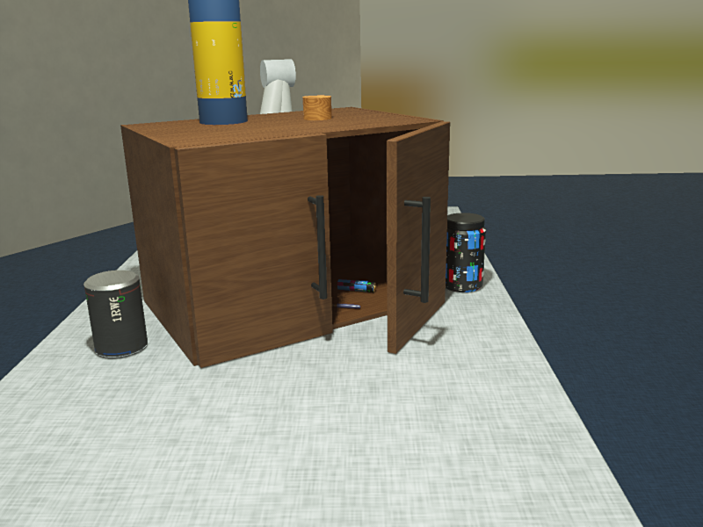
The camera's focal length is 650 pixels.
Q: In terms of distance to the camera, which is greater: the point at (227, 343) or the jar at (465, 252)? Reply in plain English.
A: Looks like the jar at (465, 252).
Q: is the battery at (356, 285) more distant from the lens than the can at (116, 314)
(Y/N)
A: Y
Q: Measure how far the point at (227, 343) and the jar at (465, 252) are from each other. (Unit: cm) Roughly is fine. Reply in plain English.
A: I'd say 44 centimeters.
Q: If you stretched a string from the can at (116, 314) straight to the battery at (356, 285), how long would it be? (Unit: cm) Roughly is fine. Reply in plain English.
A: Roughly 40 centimeters in a straight line.
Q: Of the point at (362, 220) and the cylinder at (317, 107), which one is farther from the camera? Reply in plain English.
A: Probably the point at (362, 220).
